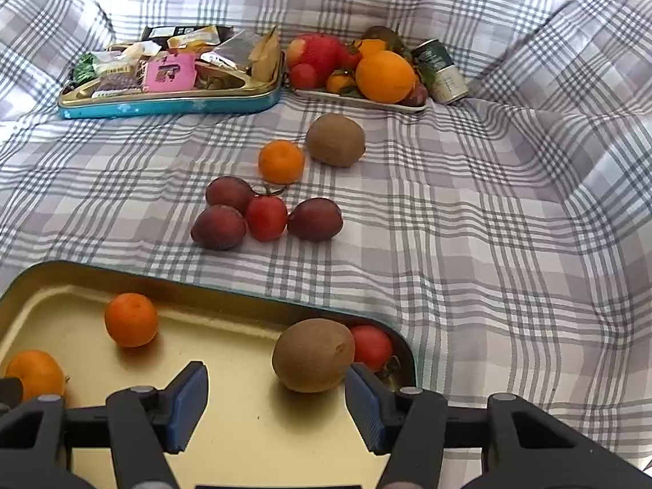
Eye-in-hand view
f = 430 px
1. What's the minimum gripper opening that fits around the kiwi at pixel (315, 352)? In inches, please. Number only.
2.1
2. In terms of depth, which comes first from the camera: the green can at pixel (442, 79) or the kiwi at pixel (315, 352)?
kiwi
